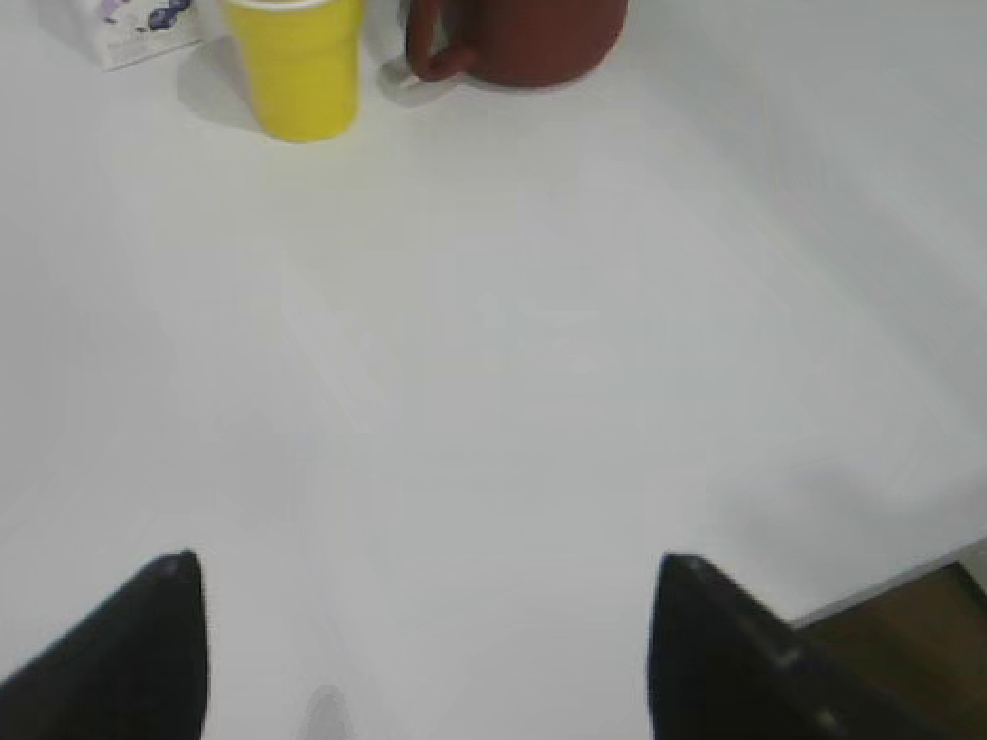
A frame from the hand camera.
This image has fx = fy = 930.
| side shift to align with the yellow cup @ x=298, y=42 | Left: 4.6 centimeters |
| fingers to the yellow cup @ x=298, y=42 forward along the gripper's axis | 30.2 centimeters |
| Up or down in image to aim the jaws at the yellow cup @ x=298, y=42 | Up |
